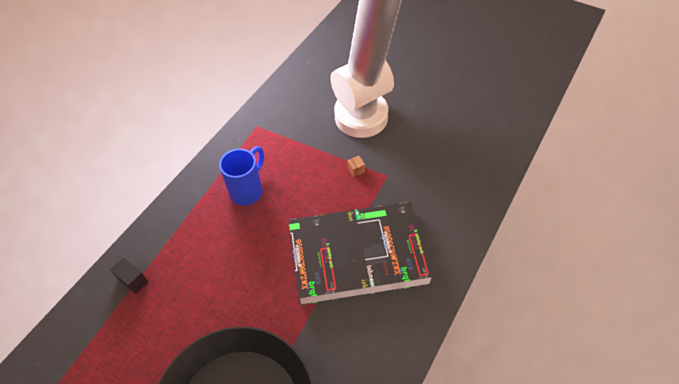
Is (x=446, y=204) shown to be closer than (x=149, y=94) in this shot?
Yes

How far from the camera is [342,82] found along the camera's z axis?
101.9 cm

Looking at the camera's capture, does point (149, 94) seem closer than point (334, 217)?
No

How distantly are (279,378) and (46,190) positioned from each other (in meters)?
1.407

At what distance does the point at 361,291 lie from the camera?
0.901m

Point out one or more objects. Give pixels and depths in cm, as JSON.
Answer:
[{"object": "book", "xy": [358, 253], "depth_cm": 92.5}, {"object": "block", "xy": [129, 275], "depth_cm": 90.0}, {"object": "mug", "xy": [244, 184], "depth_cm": 96.8}]

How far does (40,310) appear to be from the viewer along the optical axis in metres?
1.596

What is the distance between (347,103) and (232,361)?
523 mm

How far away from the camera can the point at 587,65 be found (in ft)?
7.040

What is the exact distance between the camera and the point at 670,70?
2.118 meters

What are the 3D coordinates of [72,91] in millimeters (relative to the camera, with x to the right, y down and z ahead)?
(-1067, -401, 2122)

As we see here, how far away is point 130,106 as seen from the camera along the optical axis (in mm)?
2068

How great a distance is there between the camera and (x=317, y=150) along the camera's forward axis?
3.592ft

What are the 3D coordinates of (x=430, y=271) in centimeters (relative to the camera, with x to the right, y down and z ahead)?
(15.4, 13.5, 90.2)

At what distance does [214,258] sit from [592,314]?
1159mm

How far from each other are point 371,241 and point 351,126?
0.882 ft

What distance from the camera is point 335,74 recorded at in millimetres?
1032

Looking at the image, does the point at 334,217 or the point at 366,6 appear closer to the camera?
the point at 366,6
